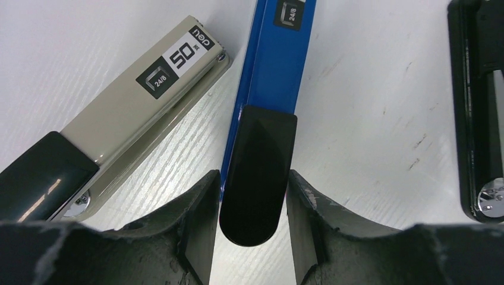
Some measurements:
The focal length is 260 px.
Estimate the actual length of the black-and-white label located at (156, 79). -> about 3.9 cm
